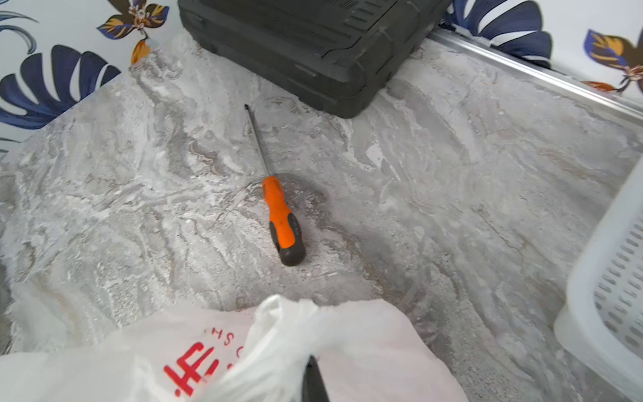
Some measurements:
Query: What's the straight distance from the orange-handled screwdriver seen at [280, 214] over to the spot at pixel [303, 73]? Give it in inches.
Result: 7 inches
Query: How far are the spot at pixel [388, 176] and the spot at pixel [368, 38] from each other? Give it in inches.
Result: 7 inches
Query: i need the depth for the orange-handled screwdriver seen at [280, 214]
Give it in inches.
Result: 13 inches
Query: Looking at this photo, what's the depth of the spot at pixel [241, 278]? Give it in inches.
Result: 13 inches
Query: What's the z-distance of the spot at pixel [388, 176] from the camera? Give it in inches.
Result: 15 inches
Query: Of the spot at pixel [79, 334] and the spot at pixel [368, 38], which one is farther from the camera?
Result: the spot at pixel [368, 38]
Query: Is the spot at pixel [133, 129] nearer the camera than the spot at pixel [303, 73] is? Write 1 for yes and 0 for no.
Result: 0
